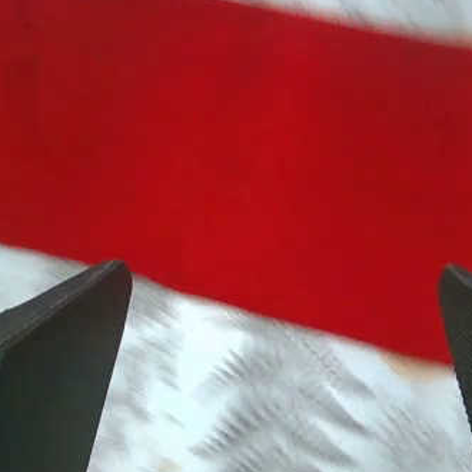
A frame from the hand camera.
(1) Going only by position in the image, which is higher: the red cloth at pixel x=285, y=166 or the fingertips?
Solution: the red cloth at pixel x=285, y=166
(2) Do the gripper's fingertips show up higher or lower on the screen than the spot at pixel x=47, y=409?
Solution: higher
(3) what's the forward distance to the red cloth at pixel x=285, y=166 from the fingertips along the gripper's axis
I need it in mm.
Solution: 157
